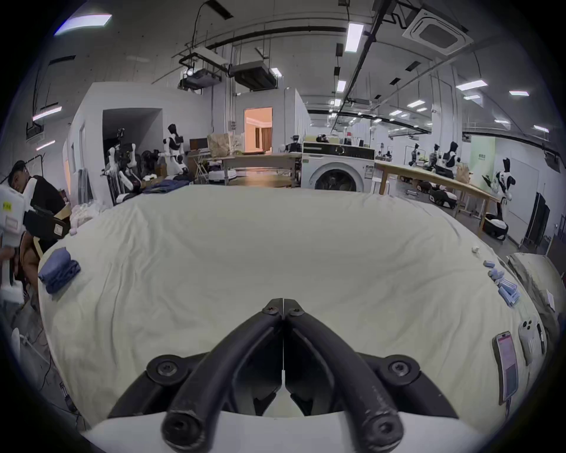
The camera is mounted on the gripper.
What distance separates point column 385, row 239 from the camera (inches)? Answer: About 16.1 inches
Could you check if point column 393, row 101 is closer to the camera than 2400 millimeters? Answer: Nope
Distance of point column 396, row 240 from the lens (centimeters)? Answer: About 40.3 centimeters
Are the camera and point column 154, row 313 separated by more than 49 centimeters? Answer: Nope
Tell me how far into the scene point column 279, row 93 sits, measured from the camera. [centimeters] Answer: About 487.0 centimeters
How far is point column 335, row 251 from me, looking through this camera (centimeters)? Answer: About 37.2 centimeters
